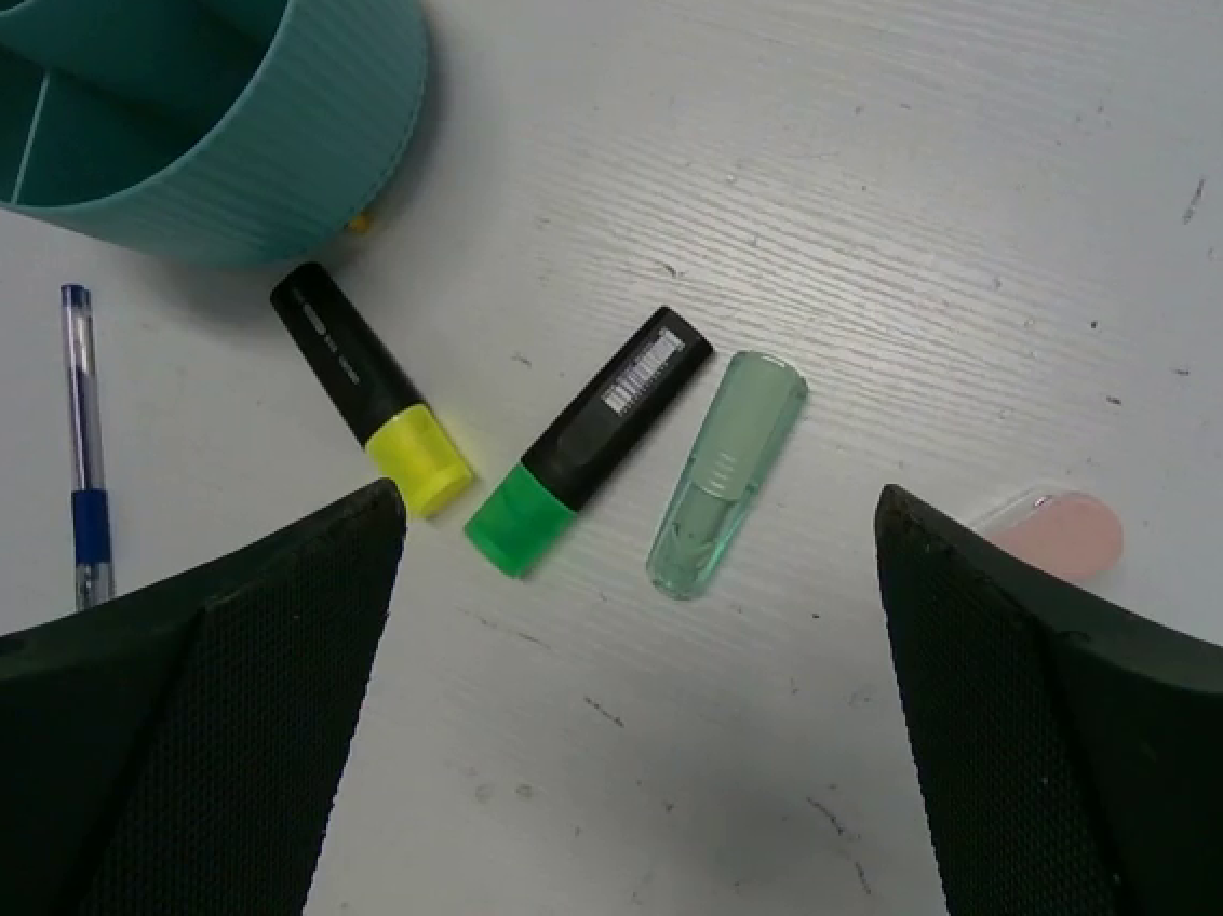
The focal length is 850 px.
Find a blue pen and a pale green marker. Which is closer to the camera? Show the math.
Blue pen: at (89, 463), depth: about 33.7 cm
Pale green marker: at (761, 398), depth: about 27.6 cm
Compare the depths: 27.6 < 33.7
Closer to the camera: pale green marker
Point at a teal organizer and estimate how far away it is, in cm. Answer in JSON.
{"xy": [204, 46], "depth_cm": 25.7}
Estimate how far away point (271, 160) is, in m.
0.251
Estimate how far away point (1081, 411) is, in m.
0.268
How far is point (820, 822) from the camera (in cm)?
27.3
